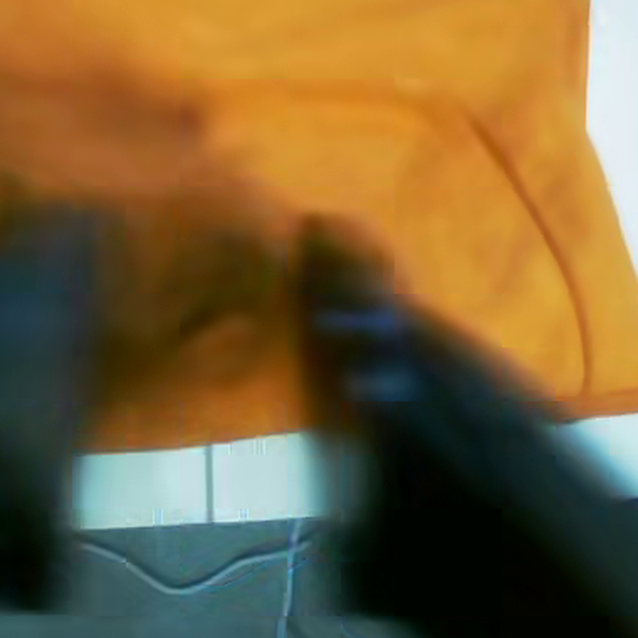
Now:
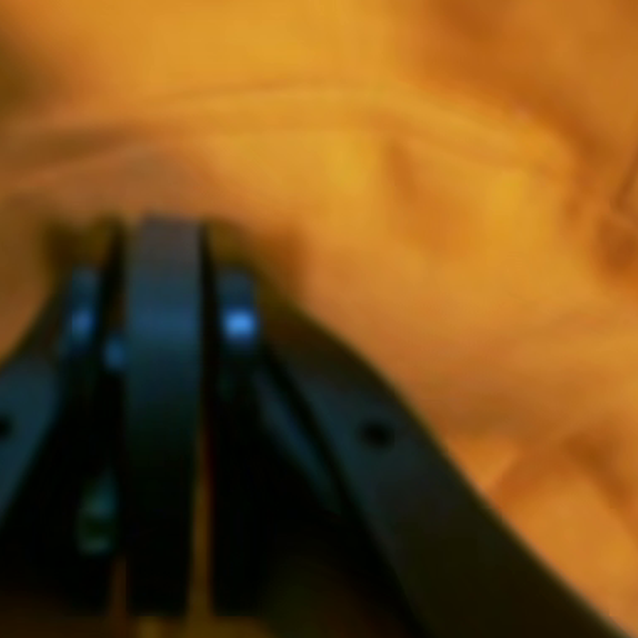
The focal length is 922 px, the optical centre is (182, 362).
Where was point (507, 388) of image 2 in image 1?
[407, 83]
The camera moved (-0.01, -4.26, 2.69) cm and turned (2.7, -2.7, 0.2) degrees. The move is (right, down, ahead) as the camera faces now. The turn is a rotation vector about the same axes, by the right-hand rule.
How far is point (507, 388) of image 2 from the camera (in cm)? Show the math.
Same point in image 1: (407, 83)
Lens distortion: small
Corrected for the turn = (407, 83) rotated by (-2.7, 2.7, -0.2) degrees = (449, 126)
Disparity in y = 126 - 388 = -262 px
Pixels from centre = 126 - 362 = -236 px
Depth = (focal length × move down - pixels from centre × move ahead) / disparity = (922 × (-4.26) - (-236) × 2.69) / (-262) = (-3927.72 - (-634.84)) / (-262) = -3292.88 / (-262) = 12.6 cm
